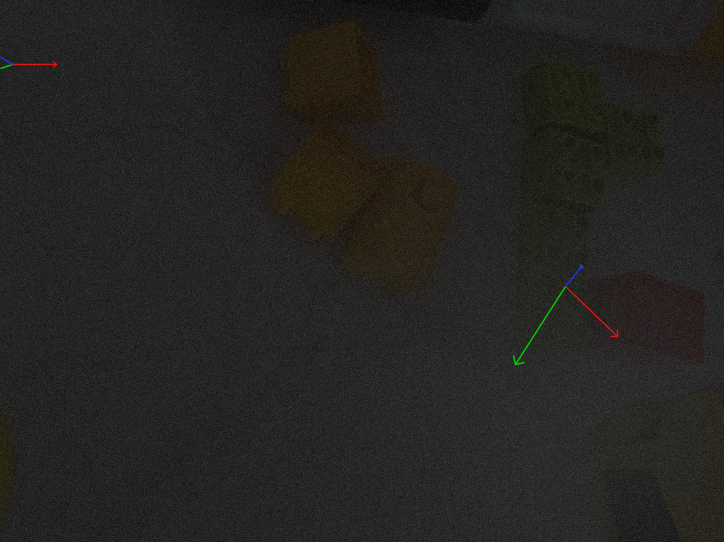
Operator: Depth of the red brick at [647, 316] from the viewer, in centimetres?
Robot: 26.7 centimeters.
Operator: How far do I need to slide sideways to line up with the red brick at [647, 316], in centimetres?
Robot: 13.2 centimeters to the right.
